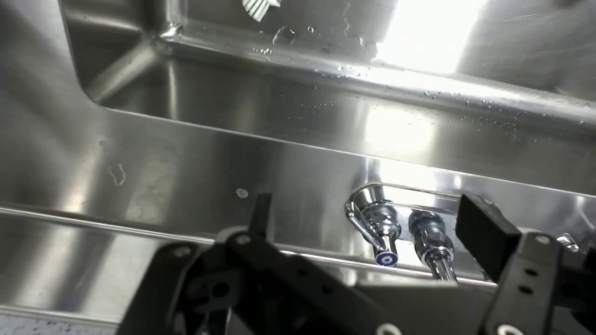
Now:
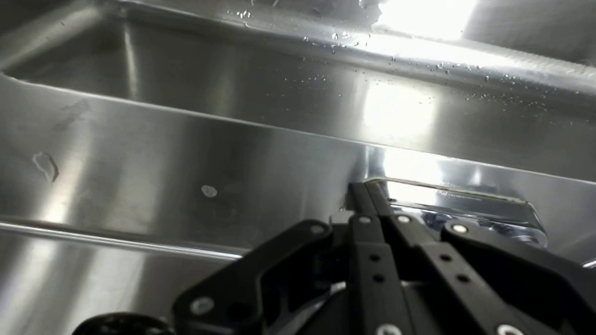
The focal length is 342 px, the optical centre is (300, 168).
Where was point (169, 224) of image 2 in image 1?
[204, 220]
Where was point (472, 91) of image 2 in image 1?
[454, 114]
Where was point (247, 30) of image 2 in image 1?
[269, 64]
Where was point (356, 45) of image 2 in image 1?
[358, 76]
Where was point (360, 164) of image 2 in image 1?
[361, 172]
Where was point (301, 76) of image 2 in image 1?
[314, 102]
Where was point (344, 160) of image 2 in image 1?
[349, 169]
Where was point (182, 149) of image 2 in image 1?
[223, 160]
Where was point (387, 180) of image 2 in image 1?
[383, 185]
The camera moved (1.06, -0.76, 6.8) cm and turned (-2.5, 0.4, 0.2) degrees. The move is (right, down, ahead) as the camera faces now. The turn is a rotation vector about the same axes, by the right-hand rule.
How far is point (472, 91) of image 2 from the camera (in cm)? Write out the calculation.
Match in image 1: (454, 114)
Lens distortion: small
Without the rotation = (454, 114) rotated by (2.5, -0.4, -0.2) degrees = (452, 98)
Disparity in x = 452 - 472 = -20 px
Pixels from centre = 452 - 300 = 152 px
Depth = (focal length * move right - pixels from centre * move ahead) / disparity = (342 * 1.06 - 152 * 6.8) / (-20) = (362.52 - 1033.6) / (-20) = -671.08 / (-20) = 33.6 cm
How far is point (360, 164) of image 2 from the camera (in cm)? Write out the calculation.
Match in image 1: (361, 172)
Lens distortion: small
Without the rotation = (361, 172) rotated by (2.5, -0.4, -0.2) degrees = (359, 157)
Disparity in y = 157 - 164 = -7 px, too small to triangulate
Estimated depth ~ 24.1 cm
